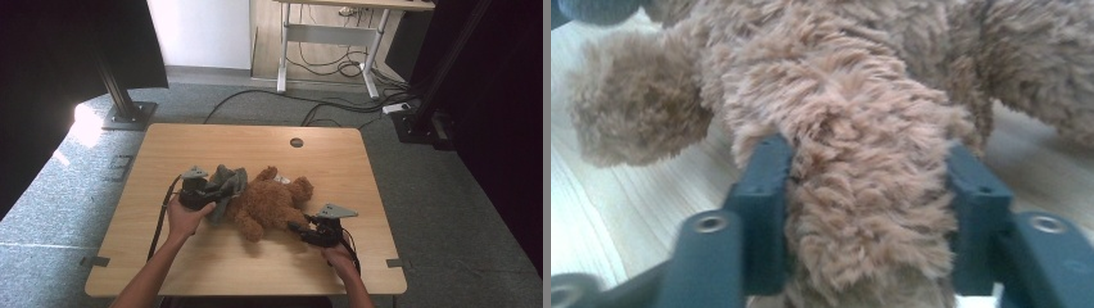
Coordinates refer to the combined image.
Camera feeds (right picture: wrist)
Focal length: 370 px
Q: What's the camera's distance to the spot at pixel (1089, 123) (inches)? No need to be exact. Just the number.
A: 6
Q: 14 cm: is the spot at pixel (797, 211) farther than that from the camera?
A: No.
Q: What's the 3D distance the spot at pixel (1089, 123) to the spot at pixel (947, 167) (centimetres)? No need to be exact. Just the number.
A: 10
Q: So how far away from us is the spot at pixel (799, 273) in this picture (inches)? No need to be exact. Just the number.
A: 3
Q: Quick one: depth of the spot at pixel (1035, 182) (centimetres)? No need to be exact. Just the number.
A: 17
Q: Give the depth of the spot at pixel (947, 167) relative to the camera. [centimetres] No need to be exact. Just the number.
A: 8
